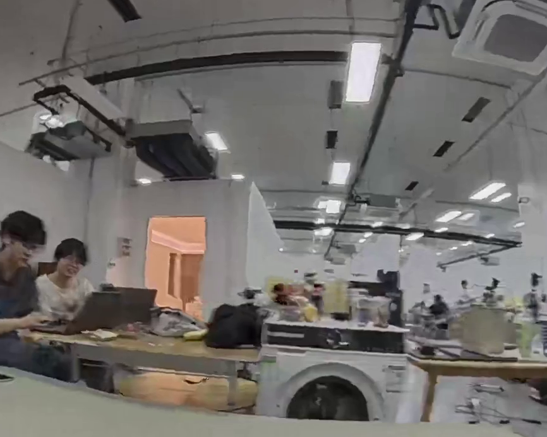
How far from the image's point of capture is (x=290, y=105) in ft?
25.573

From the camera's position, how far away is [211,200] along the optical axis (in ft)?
21.569

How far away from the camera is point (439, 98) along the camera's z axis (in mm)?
6998

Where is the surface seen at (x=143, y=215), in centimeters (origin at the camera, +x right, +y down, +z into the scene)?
(-242.1, -11.4, 650.0)

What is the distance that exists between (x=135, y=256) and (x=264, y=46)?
172.88 inches

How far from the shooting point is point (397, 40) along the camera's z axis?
3.675 meters

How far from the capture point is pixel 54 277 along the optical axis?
5.514ft

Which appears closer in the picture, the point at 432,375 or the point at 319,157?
the point at 432,375

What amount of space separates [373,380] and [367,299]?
0.346m

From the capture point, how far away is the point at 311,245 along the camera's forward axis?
9.060 metres

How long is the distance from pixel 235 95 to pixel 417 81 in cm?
365.8

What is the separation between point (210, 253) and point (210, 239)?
25.4 cm

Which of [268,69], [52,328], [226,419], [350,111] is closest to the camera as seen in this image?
[226,419]

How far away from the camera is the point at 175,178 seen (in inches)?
261.02

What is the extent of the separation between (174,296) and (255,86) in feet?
14.896

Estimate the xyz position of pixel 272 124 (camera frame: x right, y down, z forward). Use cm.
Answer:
(3.5, -223.1, 847.5)

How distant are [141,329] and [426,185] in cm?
905.8

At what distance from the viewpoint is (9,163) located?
4425 millimetres

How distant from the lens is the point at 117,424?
760 millimetres

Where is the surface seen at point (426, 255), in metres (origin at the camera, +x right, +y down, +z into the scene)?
(3.695, 0.711, 8.258)

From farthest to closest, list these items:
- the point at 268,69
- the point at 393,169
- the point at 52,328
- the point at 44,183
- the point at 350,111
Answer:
the point at 393,169 > the point at 350,111 > the point at 268,69 > the point at 44,183 > the point at 52,328

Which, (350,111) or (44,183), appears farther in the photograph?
(350,111)

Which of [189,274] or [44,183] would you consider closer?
[44,183]
